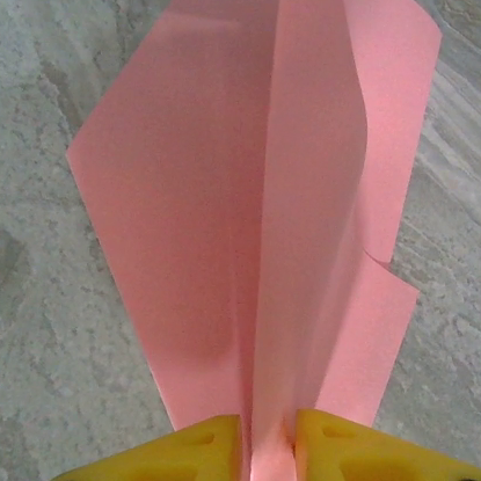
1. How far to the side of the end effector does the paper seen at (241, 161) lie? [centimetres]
0.7 cm to the left
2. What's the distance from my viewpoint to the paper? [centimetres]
13.1 cm
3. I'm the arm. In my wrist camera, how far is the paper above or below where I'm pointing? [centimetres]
4.3 cm up
